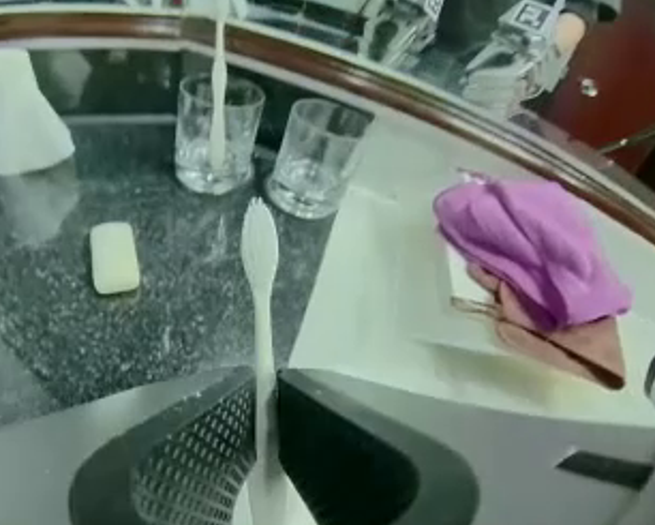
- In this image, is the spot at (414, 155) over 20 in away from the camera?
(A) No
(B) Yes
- A
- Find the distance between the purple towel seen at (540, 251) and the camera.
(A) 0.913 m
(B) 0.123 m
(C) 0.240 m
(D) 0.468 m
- C
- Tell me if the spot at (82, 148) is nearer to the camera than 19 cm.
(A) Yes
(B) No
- B
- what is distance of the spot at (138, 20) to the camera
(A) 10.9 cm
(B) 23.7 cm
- B
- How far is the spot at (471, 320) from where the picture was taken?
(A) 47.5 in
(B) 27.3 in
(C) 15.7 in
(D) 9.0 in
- D
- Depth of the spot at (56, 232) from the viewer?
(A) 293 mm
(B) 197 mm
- B
